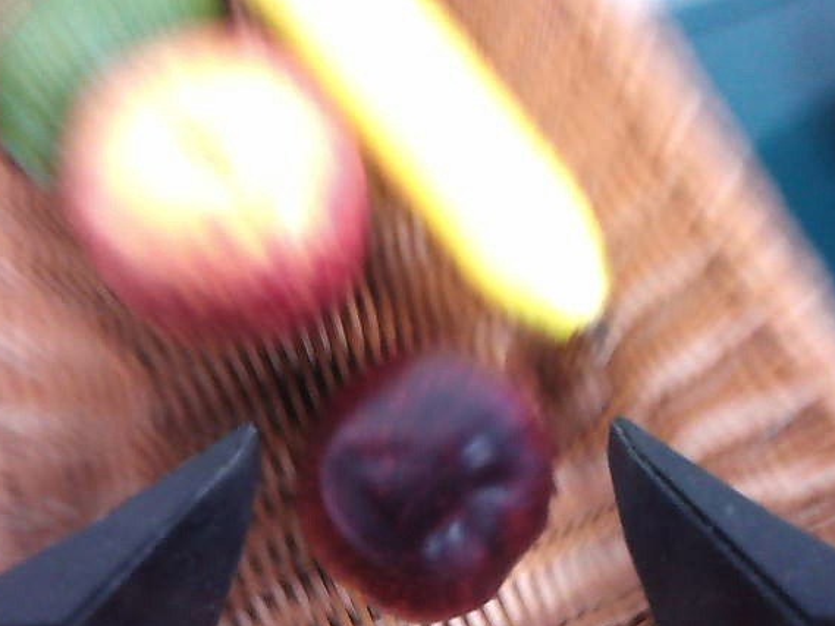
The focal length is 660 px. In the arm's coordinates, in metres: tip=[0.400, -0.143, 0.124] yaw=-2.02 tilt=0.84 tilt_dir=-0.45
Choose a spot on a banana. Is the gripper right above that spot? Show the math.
Banana: at (440, 132)
Spot straight below the gripper: (442, 460)
Offset right in the picture ~ 0.000 m
Offset up in the picture ~ 0.093 m
Picture right, in the arm's axes = (cos(yaw), sin(yaw)) = (cos(-2.02), sin(-2.02)) = (-0.434, -0.901)
Picture up, in the arm's axes = (-sin(yaw), cos(yaw)) = (0.901, -0.434)
Move = offset right * picture right + offset up * picture up = 0.000 * (-0.434, -0.901) + 0.093 * (0.901, -0.434) = (0.084, -0.040) m
New position = tip + move = (0.400, -0.143) + (0.084, -0.040) = (0.484, -0.183) m
Distance to move = sqrt(0.084**2 + (-0.040)**2) = 0.093 m
Lined up (within 0.02 m)? 0.093 >= 0.02, so no
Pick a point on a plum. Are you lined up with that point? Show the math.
Plum: at (435, 500)
Spot straight below the gripper: (442, 460)
Offset right in the picture ~ -0.001 m
Offset up in the picture ~ -0.007 m
Picture right, in the arm's axes = (cos(yaw), sin(yaw)) = (cos(-2.02), sin(-2.02)) = (-0.434, -0.901)
Picture up, in the arm's axes = (-sin(yaw), cos(yaw)) = (0.901, -0.434)
Move = offset right * picture right + offset up * picture up = -0.001 * (-0.434, -0.901) + (-0.007) * (0.901, -0.434) = (-0.006, 0.004) m
New position = tip + move = (0.400, -0.143) + (-0.006, 0.004) = (0.394, -0.139) m
Distance to move = sqrt((-0.006)**2 + 0.004**2) = 0.007 m
Lined up (within 0.02 m)? 0.007 < 0.02, so yes
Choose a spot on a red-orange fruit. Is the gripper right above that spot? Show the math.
Red-orange fruit: at (212, 185)
Spot straight below the gripper: (442, 460)
Offset right in the picture ~ -0.051 m
Offset up in the picture ~ 0.058 m
Picture right, in the arm's axes = (cos(yaw), sin(yaw)) = (cos(-2.02), sin(-2.02)) = (-0.434, -0.901)
Picture up, in the arm's axes = (-sin(yaw), cos(yaw)) = (0.901, -0.434)
Move = offset right * picture right + offset up * picture up = -0.051 * (-0.434, -0.901) + 0.058 * (0.901, -0.434) = (0.074, 0.021) m
New position = tip + move = (0.400, -0.143) + (0.074, 0.021) = (0.474, -0.122) m
Distance to move = sqrt(0.074**2 + 0.021**2) = 0.077 m
Lined up (within 0.02 m)? 0.077 >= 0.02, so no
